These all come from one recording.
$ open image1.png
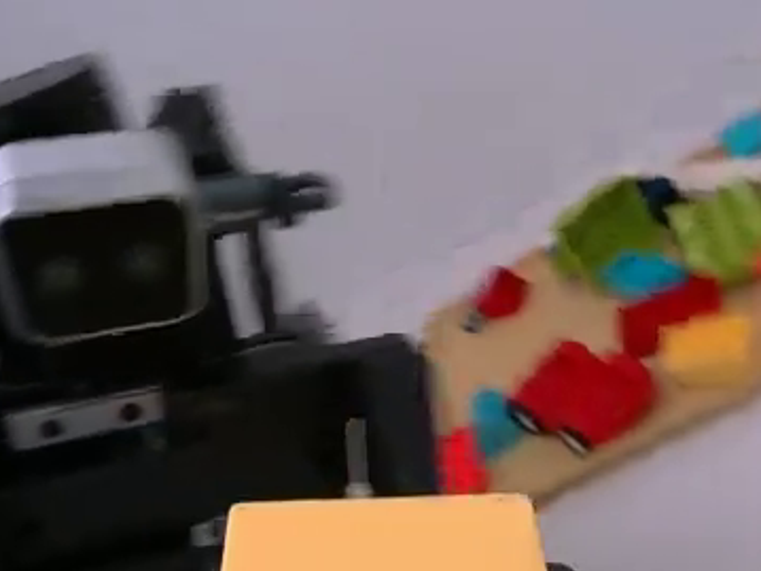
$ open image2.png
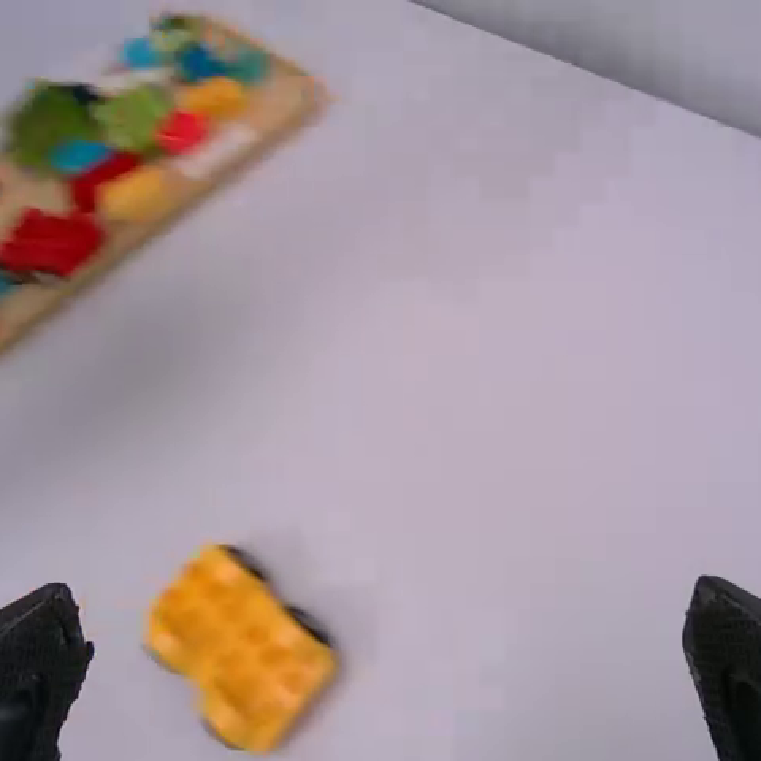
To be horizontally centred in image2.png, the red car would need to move right.
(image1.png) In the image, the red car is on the right.
